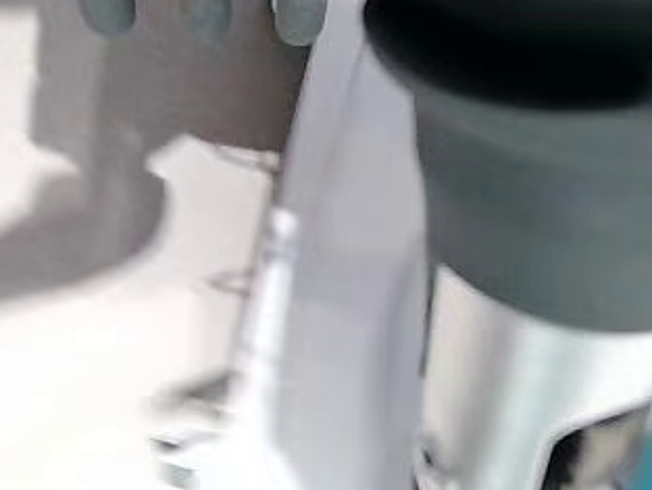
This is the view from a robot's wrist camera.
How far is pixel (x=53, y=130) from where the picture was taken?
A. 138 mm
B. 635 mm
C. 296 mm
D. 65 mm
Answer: B.
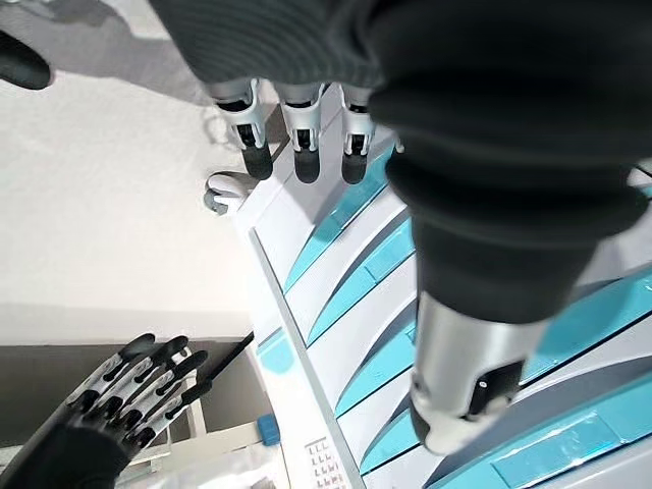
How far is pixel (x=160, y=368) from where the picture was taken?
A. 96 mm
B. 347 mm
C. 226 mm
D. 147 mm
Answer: C.
